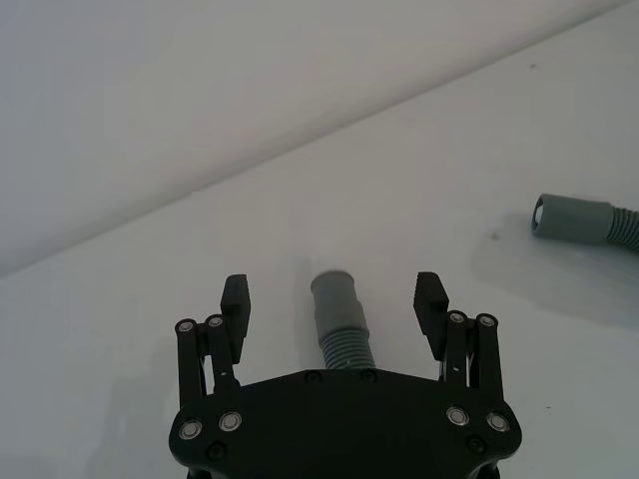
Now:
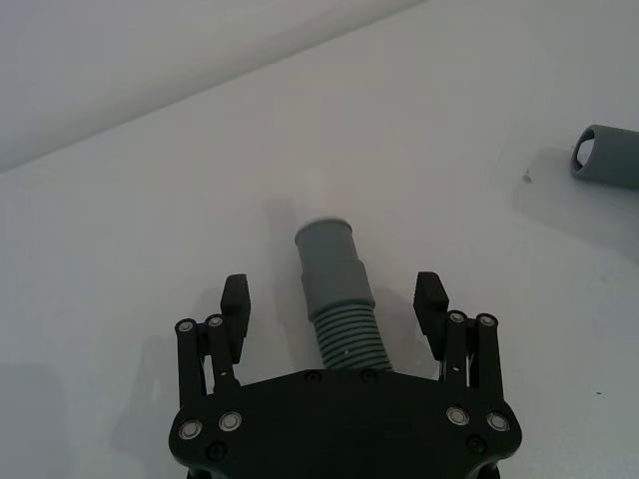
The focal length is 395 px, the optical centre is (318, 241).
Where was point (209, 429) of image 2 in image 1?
on the gripper
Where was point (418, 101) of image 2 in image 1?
[406, 180]
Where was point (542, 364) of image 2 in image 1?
[502, 382]
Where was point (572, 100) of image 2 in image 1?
[536, 172]
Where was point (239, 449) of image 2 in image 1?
on the gripper
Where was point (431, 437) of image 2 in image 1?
on the gripper
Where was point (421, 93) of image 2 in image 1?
[408, 173]
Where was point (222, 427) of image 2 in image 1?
on the gripper
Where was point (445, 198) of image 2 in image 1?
[426, 255]
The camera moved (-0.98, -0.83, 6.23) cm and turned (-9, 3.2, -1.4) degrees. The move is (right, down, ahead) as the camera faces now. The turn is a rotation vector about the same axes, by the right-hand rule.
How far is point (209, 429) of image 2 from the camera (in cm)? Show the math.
Same point in image 1: it moves with the camera, so can't triangulate
Depth ≈ 9.8 cm
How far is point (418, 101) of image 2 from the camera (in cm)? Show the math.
Same point in image 1: (406, 180)
Lens distortion: small
Without the rotation = (406, 180) rotated by (9, -3.2, 1.4) degrees = (388, 117)
Shift in x = 388 − 418 = -30 px
Pixels from centre = 388 − 318 = 70 px
Depth = (focal length × move right − pixels from centre × move ahead) ÷ shift = (395 × (-0.98) − 70 × 6.23) ÷ (-30) = (-387.1 − 436.1) ÷ (-30) = -823.2 ÷ (-30) = 27.4 cm
